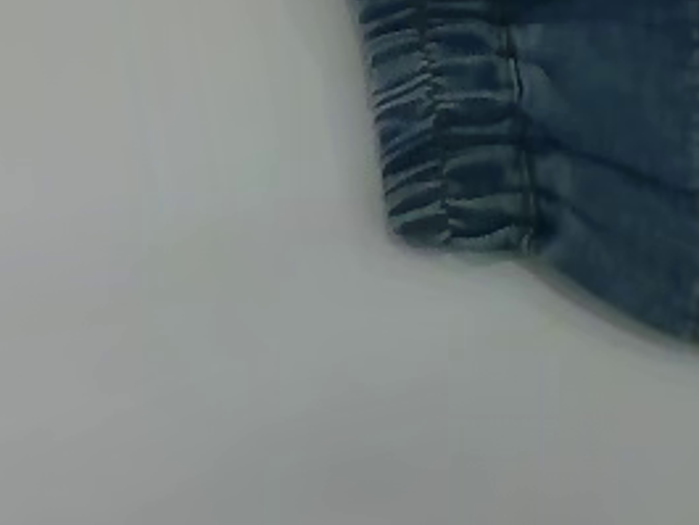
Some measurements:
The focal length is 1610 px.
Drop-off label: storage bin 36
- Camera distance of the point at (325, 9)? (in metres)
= 0.506
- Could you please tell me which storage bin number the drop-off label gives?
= The drop-off label gives storage bin 36.
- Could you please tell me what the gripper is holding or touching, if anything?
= Nothing that can be seen
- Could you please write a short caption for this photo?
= A gathered, elasticated edge of a blue denim garment lies on a plain pale surface.
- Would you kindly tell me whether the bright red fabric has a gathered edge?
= The fabric does have a gathered edge, but it is blue rather than bright red.
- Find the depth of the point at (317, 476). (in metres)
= 0.440
